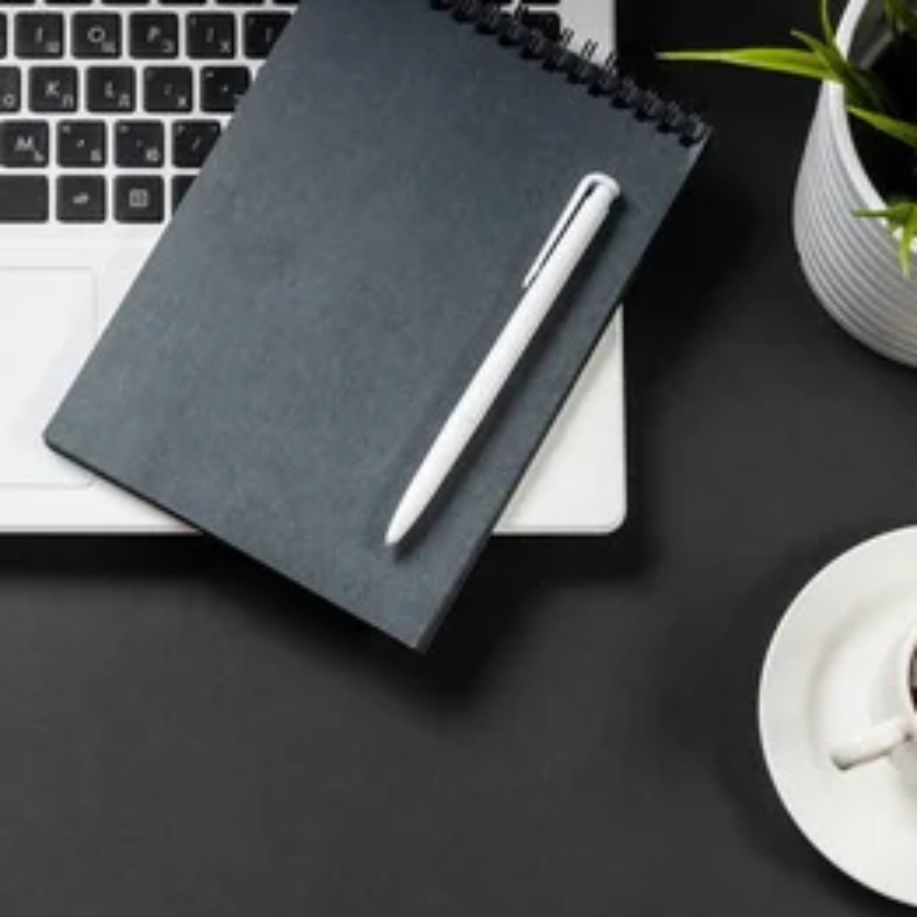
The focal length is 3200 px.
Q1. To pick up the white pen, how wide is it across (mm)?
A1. 11 mm

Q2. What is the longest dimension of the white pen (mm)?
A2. 139 mm

